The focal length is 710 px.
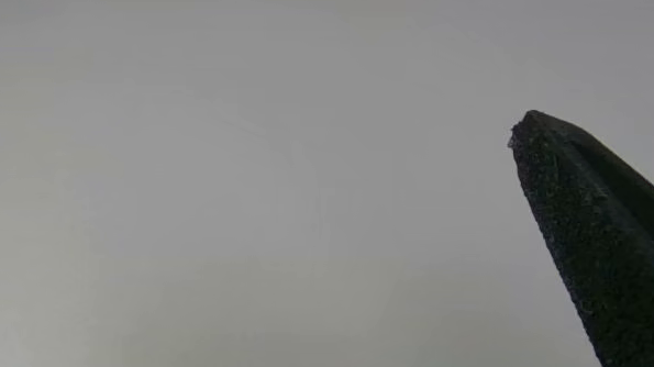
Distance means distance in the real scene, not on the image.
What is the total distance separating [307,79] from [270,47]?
3.4 centimetres

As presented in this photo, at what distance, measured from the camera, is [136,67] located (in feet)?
1.15

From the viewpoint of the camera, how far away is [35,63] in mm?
346

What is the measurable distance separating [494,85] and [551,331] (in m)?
0.14

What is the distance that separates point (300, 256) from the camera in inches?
10.74

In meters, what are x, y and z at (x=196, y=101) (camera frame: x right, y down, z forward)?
(-0.063, -0.039, 0.335)

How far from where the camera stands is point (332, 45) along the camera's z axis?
381 millimetres

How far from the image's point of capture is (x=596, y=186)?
0.355 feet

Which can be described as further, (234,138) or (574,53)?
(574,53)

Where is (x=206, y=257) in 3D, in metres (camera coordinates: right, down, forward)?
(-0.046, 0.028, 0.267)

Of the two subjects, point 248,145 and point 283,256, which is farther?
point 248,145

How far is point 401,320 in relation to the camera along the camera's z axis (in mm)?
258

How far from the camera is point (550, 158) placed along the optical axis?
120mm

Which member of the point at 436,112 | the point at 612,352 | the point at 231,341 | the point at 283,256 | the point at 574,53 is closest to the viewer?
the point at 612,352

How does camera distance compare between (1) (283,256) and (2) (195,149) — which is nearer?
(1) (283,256)

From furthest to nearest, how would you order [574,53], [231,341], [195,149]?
[574,53] > [195,149] > [231,341]

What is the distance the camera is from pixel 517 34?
403 mm

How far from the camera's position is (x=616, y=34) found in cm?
41.3

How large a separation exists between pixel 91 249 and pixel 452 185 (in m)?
0.15

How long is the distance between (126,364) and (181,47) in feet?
0.62

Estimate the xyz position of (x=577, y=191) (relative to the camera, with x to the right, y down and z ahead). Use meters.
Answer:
(0.035, 0.001, 0.111)

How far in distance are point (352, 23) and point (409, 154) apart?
0.11m
